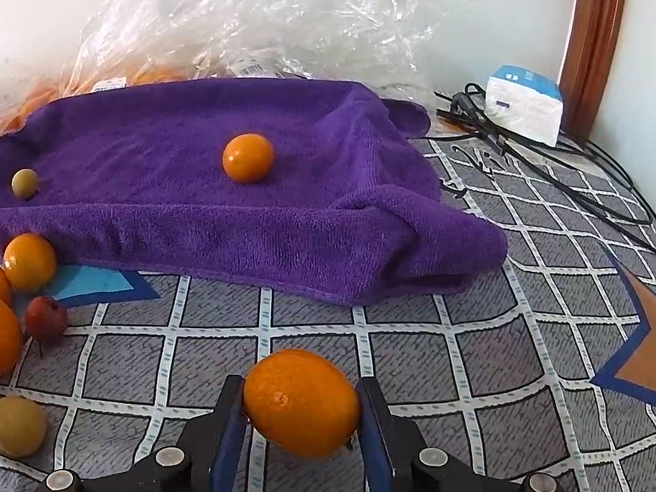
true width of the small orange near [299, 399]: 0.034 meters
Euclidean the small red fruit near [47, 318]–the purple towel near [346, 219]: 0.146 meters
